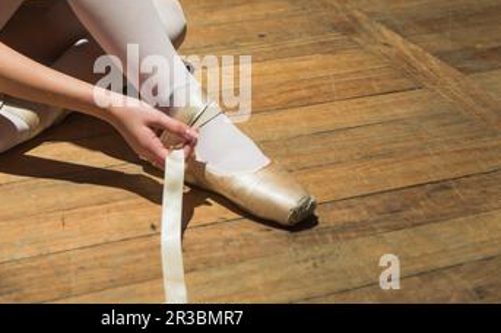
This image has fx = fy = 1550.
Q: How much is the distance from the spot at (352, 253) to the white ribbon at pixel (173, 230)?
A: Around 0.9 ft.
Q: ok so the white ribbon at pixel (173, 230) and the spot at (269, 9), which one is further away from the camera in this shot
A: The spot at (269, 9).
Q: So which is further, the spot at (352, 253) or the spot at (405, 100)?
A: The spot at (405, 100).
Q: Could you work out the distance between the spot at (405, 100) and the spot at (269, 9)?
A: Around 1.7 ft.
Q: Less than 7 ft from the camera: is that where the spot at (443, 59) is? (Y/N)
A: N.
